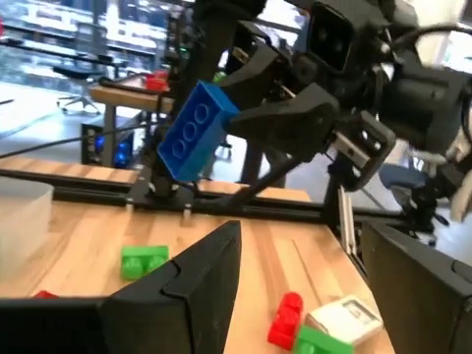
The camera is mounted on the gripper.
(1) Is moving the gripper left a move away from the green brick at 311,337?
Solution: Yes.
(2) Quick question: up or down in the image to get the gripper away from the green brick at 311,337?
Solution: Up.
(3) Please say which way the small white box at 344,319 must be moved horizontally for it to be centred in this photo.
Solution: Left.
